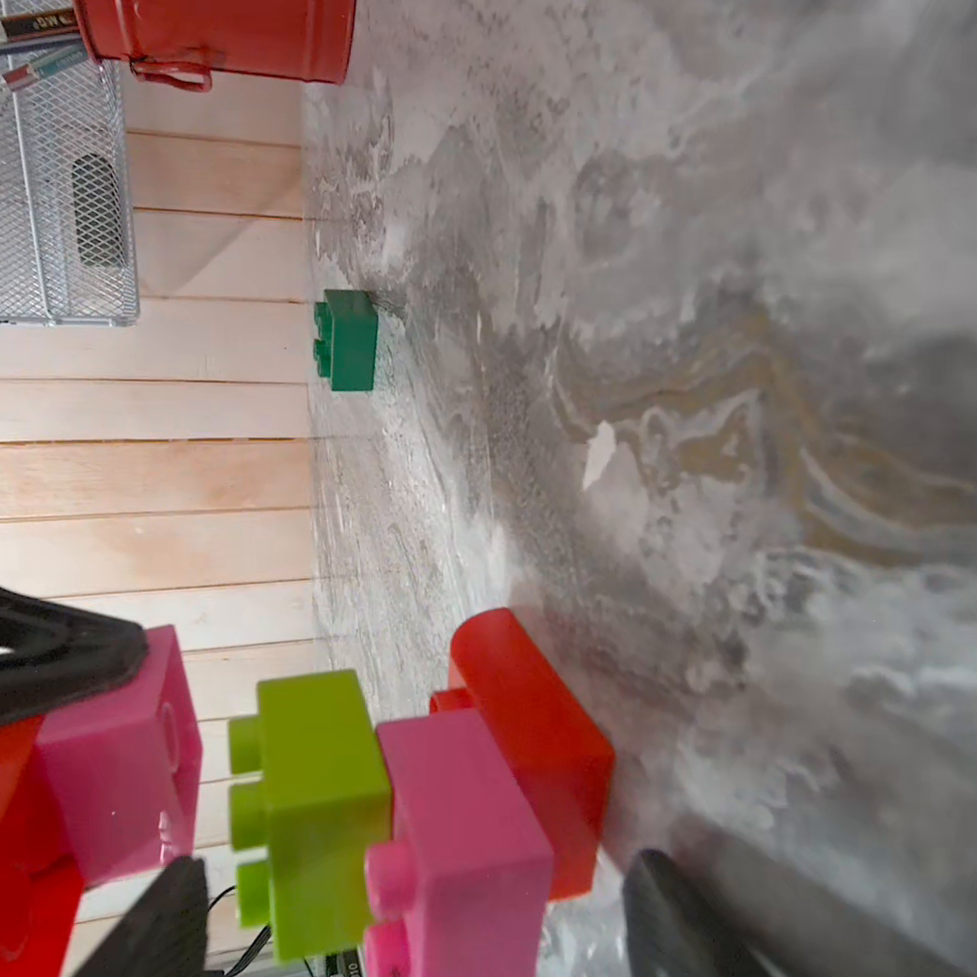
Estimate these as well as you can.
The span of the lime green brick near (x=319, y=823) from edge to edge is 24 mm.
